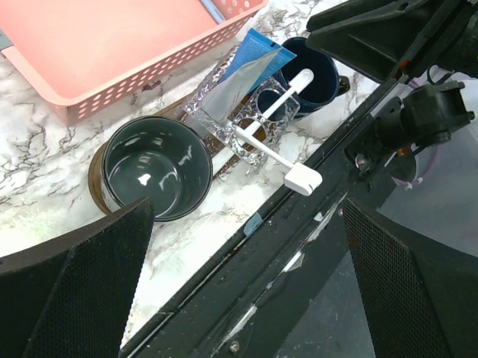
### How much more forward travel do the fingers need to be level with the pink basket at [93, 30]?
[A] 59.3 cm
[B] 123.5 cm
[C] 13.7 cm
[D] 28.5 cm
D

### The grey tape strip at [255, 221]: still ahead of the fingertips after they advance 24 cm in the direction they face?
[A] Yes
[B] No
B

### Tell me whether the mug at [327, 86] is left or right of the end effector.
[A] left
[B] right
B

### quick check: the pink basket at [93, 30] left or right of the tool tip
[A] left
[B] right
A

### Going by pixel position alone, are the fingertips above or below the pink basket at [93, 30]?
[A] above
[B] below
B

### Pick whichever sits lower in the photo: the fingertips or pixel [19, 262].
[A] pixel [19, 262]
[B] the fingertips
A

